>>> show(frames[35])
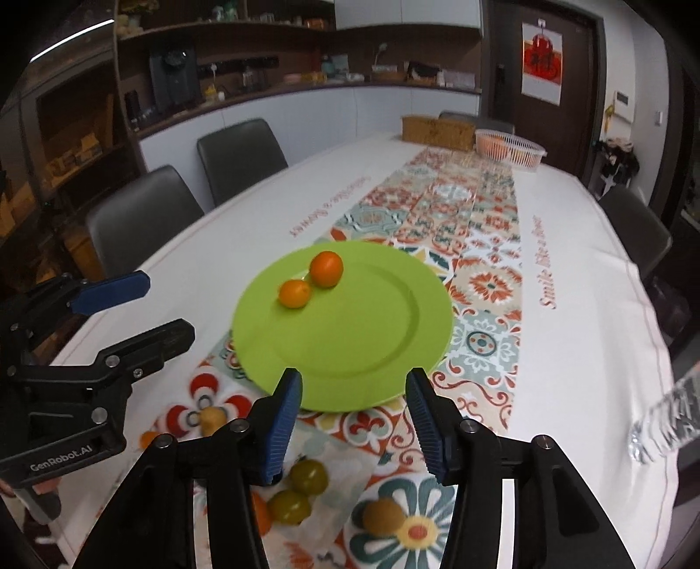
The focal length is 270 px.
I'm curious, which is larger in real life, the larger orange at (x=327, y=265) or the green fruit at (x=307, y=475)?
The larger orange

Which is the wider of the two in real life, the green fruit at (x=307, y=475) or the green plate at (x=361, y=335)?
The green plate

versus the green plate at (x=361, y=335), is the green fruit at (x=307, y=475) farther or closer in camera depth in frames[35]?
Closer

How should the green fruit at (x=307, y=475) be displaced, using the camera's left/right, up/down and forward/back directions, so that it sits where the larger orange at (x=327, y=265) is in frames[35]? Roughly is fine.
0 centimeters to the right, 15 centimeters up, 13 centimeters forward

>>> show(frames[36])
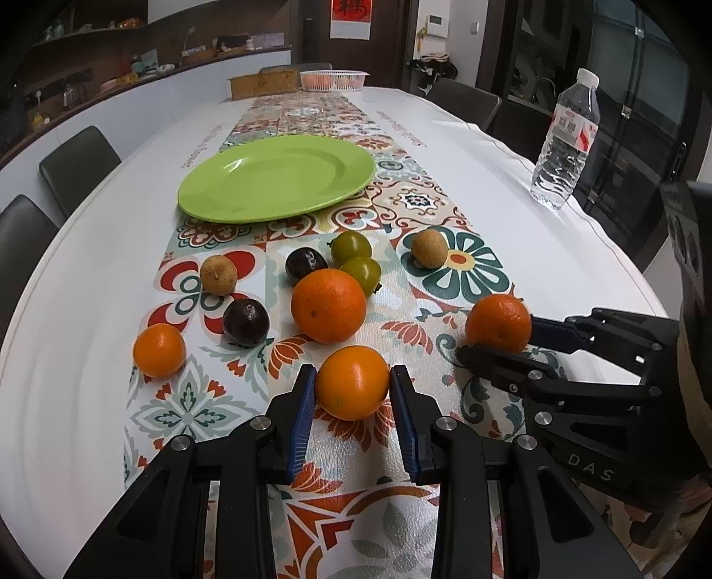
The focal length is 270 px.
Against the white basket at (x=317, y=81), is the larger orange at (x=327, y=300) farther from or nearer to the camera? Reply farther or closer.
Closer

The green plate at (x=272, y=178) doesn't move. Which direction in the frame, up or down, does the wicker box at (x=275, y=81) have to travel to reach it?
Down

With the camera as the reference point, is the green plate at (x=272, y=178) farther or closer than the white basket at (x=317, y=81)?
Closer

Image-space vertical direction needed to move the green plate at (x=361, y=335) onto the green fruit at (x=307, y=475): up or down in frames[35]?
Down

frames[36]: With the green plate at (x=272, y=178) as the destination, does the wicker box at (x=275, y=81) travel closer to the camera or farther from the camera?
Closer

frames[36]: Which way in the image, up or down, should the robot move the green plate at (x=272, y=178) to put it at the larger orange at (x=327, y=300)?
Down

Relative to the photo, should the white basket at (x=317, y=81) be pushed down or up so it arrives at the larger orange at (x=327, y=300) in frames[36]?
Down

